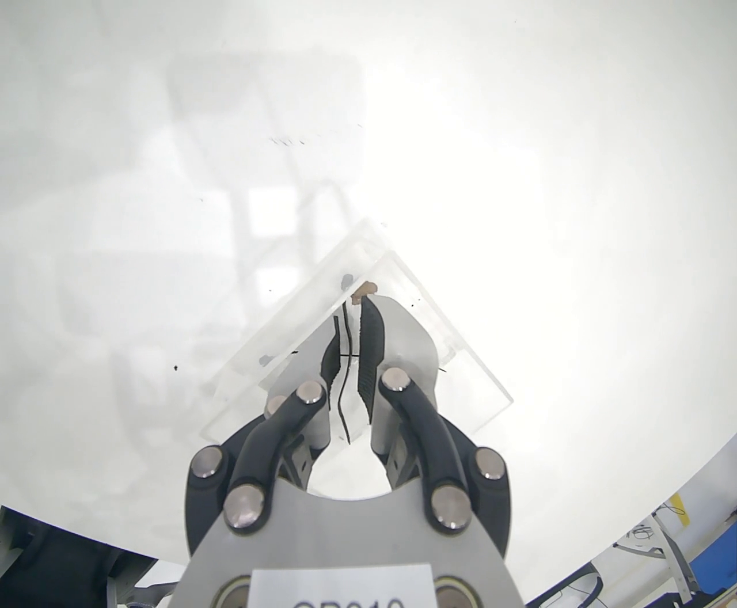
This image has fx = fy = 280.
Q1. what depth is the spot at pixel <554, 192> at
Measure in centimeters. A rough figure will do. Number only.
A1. 14

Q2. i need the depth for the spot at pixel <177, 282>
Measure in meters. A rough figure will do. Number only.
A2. 0.12

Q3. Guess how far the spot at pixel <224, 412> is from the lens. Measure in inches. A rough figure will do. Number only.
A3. 6

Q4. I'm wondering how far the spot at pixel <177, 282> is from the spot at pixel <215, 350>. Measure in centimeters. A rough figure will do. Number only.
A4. 4

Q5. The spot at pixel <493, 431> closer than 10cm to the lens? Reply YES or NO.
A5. NO

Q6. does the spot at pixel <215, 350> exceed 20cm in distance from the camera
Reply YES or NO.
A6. NO

